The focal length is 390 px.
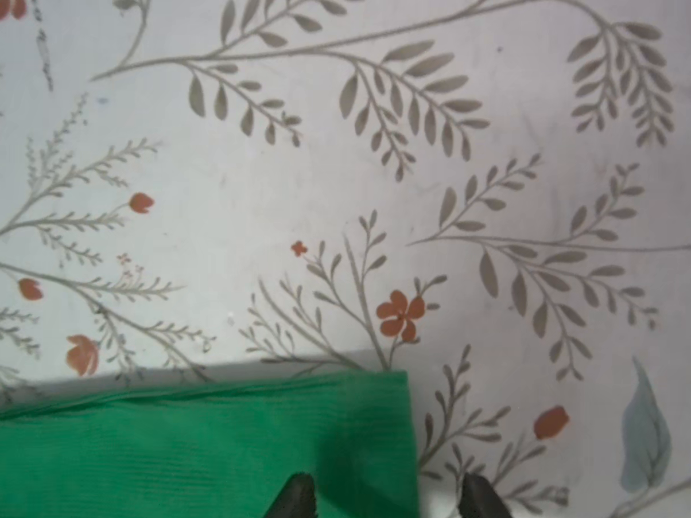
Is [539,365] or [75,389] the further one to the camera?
[75,389]

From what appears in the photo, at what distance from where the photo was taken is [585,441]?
9.3cm

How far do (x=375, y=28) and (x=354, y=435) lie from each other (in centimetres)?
10.1

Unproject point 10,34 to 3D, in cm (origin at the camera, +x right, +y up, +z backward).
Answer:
(-9.5, 6.0, -12.5)

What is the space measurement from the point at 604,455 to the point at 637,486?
1.1cm

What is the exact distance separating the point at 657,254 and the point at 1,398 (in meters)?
0.194

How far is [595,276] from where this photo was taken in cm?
9.1

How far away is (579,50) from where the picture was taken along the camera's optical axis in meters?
0.091

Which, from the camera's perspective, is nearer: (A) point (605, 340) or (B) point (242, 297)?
(A) point (605, 340)

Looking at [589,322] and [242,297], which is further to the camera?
[242,297]

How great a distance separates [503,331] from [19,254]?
14.3 cm

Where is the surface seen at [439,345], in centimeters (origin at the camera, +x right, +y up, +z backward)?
(2.6, -2.2, -10.0)

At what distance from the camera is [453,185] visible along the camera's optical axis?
9.9 centimetres

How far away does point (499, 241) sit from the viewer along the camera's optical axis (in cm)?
9.6

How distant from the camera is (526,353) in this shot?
0.095 meters

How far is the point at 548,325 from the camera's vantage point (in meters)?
0.094

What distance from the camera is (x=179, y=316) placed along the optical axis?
0.117 metres

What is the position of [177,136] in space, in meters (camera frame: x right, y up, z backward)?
(-0.046, 0.032, -0.115)

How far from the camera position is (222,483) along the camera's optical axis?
0.370ft

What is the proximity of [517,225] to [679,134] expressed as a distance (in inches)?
1.69

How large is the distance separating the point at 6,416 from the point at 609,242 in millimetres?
180
